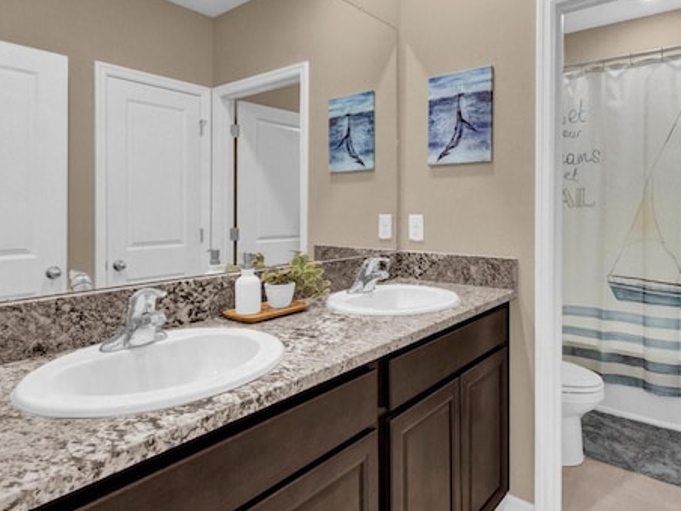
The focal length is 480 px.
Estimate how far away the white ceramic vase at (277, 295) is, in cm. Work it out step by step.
Endpoints: (264, 292), (294, 292)
True size ≈ 9.1 cm
Apparent size = 294 - 264 = 30 px
Depth = focal length × true size / apparent size = 480 × 9.1 / 30 = 145.6 cm
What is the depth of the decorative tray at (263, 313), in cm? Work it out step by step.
Endpoints: (224, 318), (307, 303)
True size ≈ 24.5 cm
Apparent size = √((307 - 224)² + (318 - 303)²) = 84 px
Depth = focal length × true size / apparent size = 480 × 24.5 / 84 = 140.0 cm
